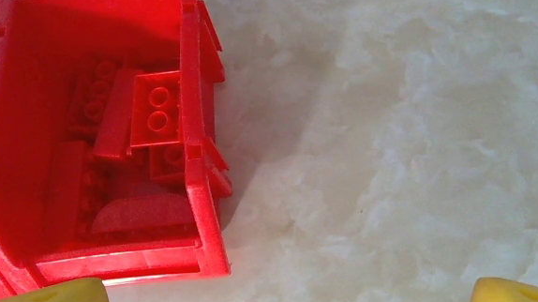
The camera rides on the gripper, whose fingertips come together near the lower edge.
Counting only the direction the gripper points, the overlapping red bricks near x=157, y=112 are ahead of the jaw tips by 15 cm.
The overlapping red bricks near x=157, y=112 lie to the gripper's left.
